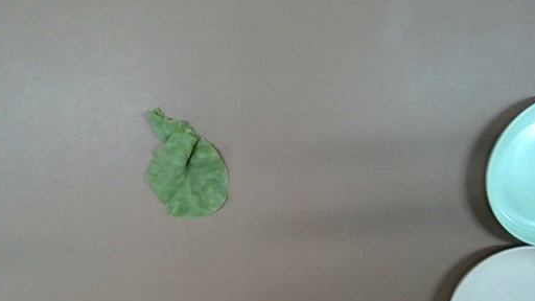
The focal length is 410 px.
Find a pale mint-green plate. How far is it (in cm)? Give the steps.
Location: (522, 168)
Edge pixels: (522, 112), (522, 240)
Size in the image = 240 - 112 = 128 px
Real size ≈ 16.4 cm
Distance from the camera = focal length × real size / size in the image = 410 × 16.4 / 128 = 52.5 cm
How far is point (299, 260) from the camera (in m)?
0.555
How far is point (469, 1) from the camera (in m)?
0.486
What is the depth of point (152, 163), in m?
0.527
